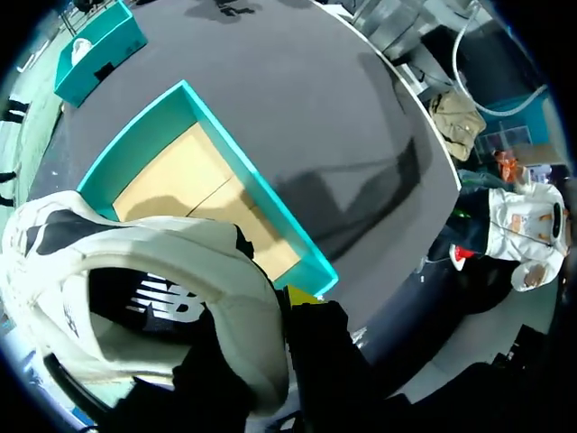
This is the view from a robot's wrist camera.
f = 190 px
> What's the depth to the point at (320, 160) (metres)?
0.384
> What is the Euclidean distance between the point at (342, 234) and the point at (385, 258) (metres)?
0.152
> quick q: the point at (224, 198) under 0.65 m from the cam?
yep
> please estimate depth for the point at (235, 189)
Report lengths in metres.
0.350
